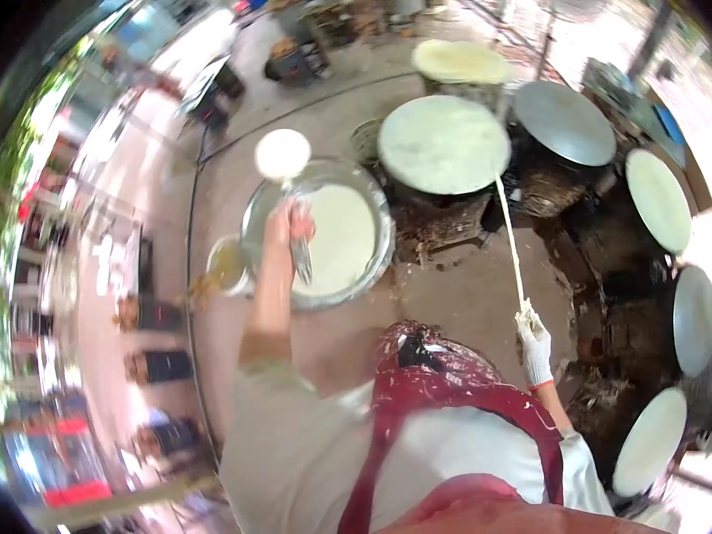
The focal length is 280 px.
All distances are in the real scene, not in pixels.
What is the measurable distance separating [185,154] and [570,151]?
286.9cm

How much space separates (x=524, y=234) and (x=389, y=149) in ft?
3.544

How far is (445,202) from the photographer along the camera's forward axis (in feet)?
2.380

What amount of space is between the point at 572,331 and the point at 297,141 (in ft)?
5.153

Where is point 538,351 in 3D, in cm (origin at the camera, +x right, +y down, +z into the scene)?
(34.2, 15.5, 41.3)

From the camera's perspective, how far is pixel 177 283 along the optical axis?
1864 millimetres

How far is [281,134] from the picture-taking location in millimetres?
504

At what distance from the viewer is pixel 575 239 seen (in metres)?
0.990

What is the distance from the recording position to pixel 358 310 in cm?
145.0

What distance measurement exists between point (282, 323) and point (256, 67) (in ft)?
8.548

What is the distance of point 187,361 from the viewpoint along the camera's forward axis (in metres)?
1.599

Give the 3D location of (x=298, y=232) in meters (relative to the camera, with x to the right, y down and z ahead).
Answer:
(-0.082, -0.050, 0.386)

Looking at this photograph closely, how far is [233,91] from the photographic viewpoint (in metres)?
1.993

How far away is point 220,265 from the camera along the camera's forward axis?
1.070 metres

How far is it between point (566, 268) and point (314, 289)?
132.4cm

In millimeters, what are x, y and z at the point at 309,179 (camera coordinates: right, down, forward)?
(-168, -312, 932)

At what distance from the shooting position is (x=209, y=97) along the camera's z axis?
2.258 m

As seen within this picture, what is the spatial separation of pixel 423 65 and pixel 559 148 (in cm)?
58.7
